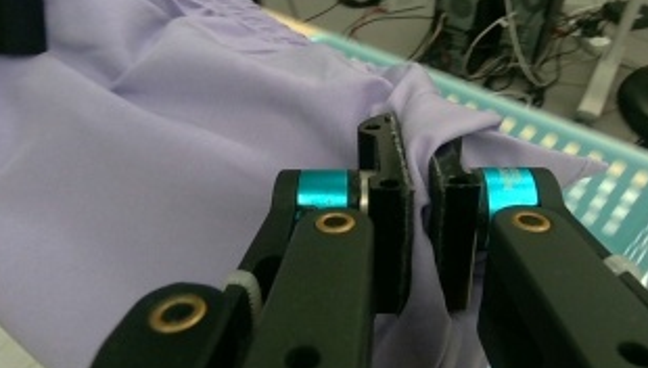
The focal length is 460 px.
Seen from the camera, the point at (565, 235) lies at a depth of 6.5 cm.
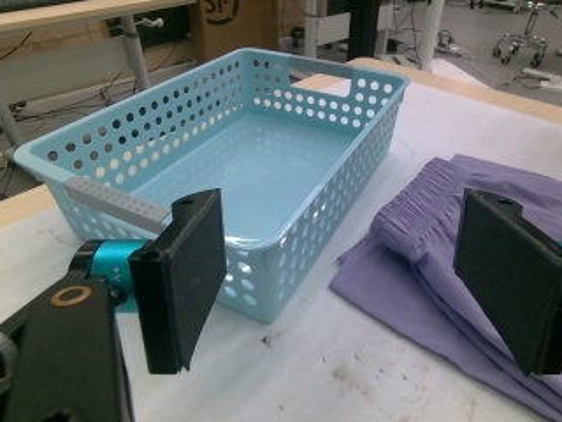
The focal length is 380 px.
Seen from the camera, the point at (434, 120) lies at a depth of 49.9 cm.
